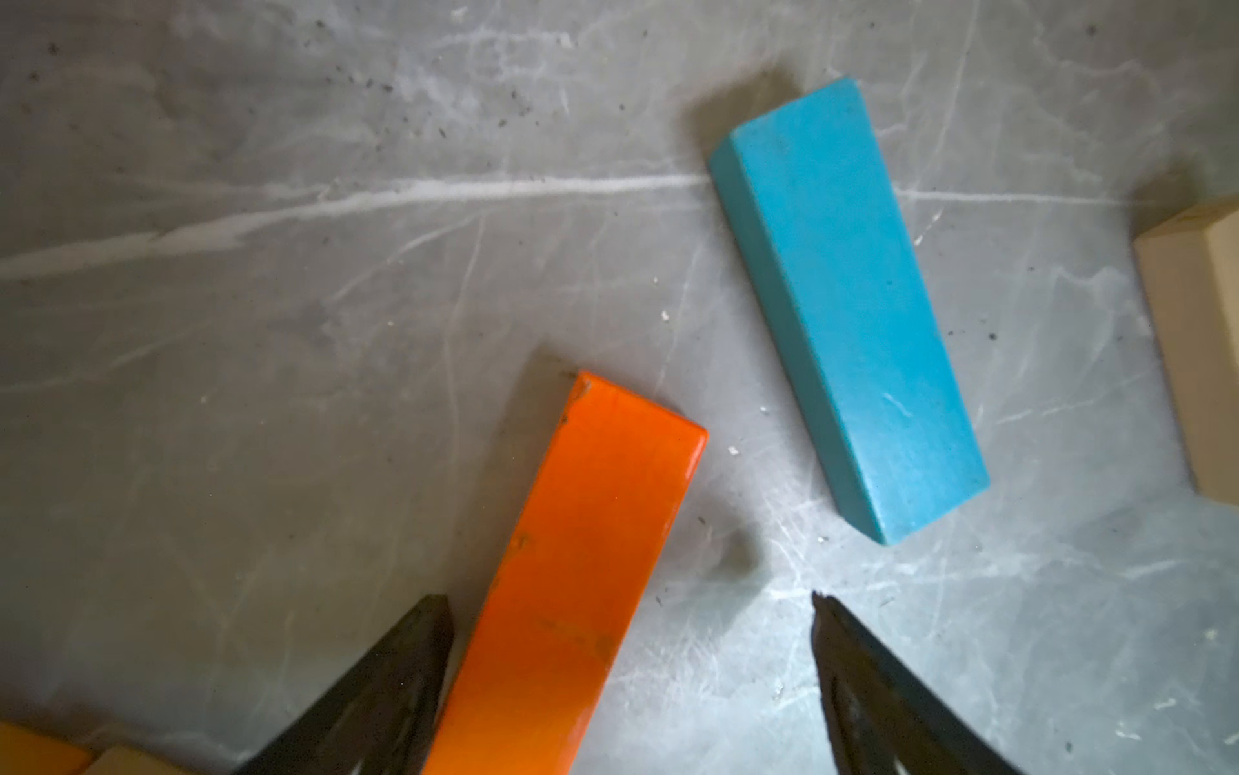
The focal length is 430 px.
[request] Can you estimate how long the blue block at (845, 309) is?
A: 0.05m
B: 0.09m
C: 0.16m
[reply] B
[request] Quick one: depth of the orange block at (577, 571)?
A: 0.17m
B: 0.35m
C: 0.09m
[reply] C
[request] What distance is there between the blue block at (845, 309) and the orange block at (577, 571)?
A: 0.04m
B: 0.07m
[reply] B
